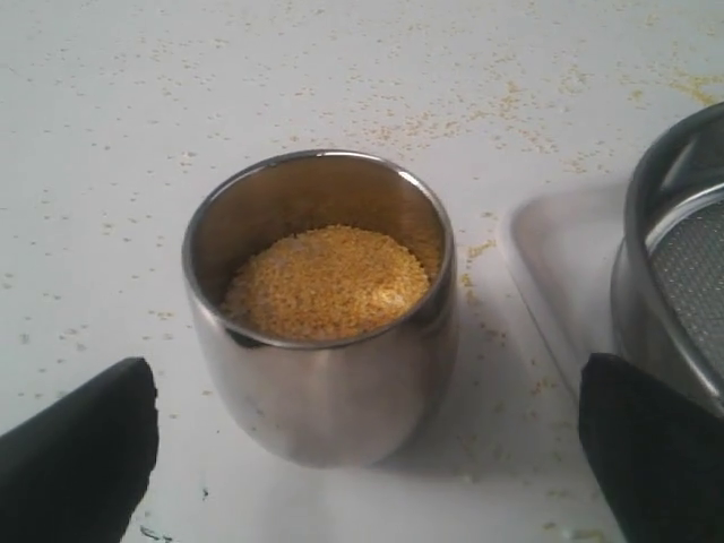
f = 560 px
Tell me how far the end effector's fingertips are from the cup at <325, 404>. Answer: around 0.6 inches
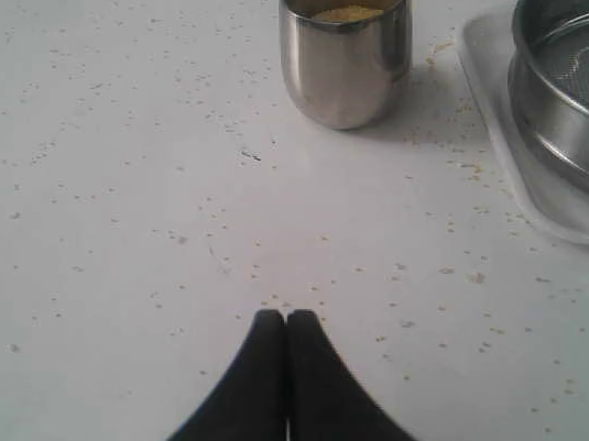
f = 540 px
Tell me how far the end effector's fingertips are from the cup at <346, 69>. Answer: around 7.4 inches
